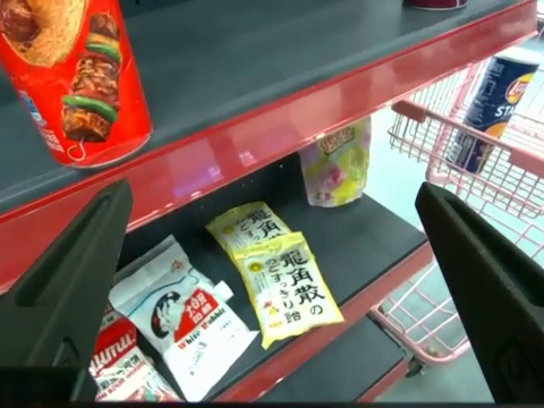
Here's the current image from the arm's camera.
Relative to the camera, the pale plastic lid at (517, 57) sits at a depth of 562 millimetres.
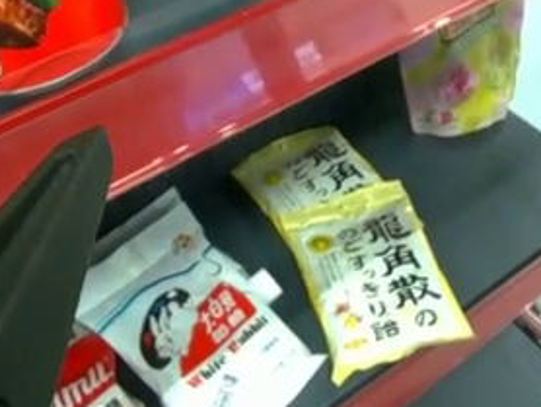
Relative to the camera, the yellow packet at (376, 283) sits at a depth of 609 millimetres.
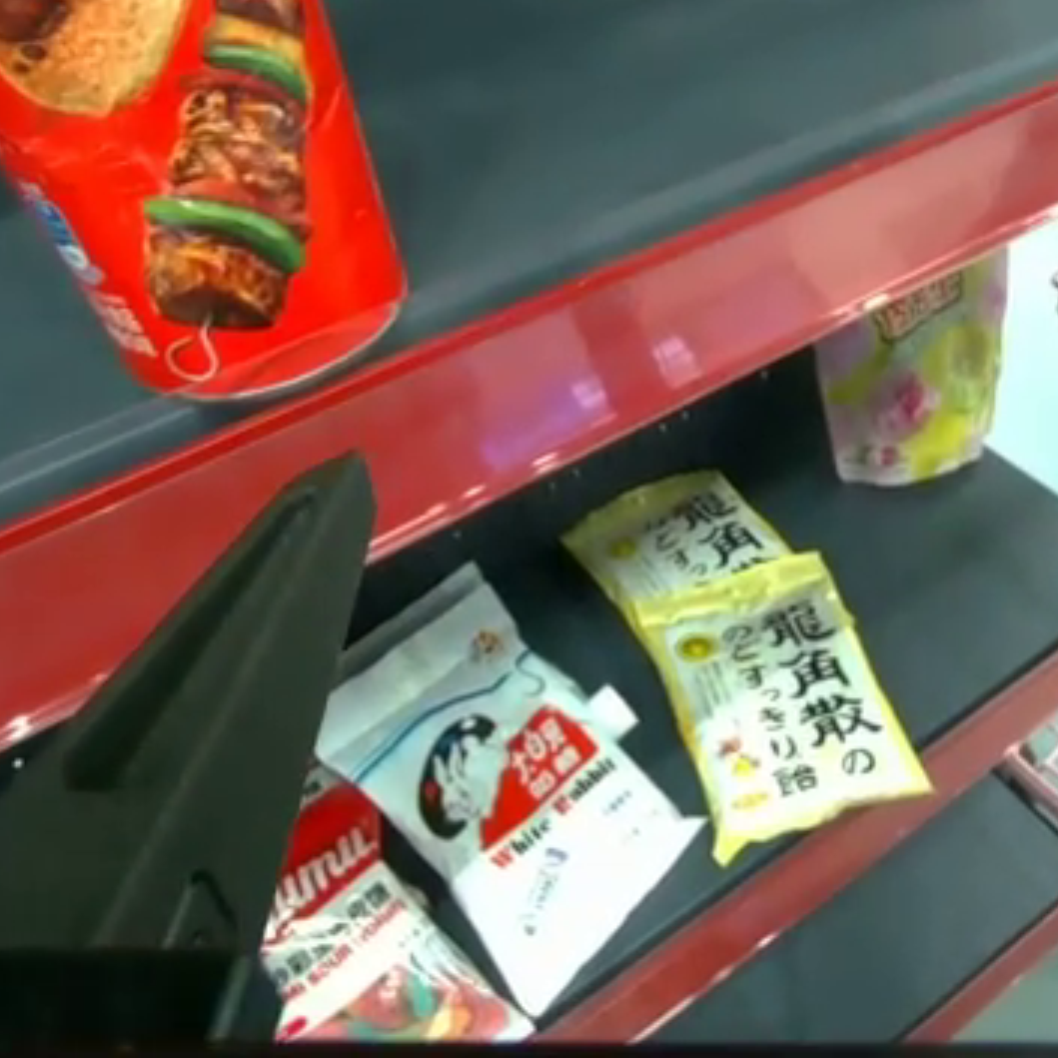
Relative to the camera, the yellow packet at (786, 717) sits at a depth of 606 millimetres.
